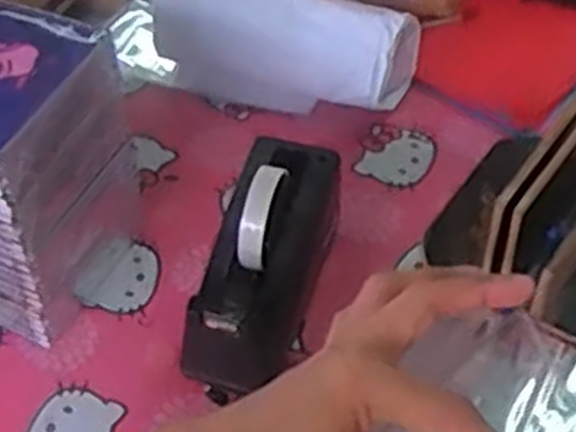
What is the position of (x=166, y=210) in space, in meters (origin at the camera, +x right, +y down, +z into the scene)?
(-0.118, -0.005, 0.884)

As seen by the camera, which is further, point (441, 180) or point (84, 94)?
point (441, 180)

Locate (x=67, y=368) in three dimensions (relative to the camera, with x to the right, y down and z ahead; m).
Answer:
(-0.184, 0.128, 0.757)

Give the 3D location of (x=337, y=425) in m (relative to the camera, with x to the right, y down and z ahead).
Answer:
(0.019, 0.085, 0.381)

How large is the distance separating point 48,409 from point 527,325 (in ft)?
1.278

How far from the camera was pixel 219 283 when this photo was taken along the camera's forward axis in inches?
27.74

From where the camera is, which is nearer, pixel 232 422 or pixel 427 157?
pixel 232 422

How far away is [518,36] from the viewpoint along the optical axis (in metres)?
1.053

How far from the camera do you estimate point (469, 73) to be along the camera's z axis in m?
1.015

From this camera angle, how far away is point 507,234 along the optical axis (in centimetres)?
72.3

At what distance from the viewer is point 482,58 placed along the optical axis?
1031mm

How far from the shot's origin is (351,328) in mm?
423

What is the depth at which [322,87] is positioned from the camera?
943 millimetres

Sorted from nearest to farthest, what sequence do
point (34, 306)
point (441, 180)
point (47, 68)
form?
point (47, 68), point (34, 306), point (441, 180)

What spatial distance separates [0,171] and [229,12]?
427 millimetres

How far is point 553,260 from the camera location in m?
0.743

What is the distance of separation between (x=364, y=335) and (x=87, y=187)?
397 millimetres

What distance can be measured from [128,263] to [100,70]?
20.5cm

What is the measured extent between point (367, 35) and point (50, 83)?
353 millimetres

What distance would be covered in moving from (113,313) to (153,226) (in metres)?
0.103

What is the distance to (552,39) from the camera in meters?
1.050

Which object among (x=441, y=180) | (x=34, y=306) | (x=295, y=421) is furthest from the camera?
(x=441, y=180)

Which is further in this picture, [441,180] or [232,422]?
[441,180]
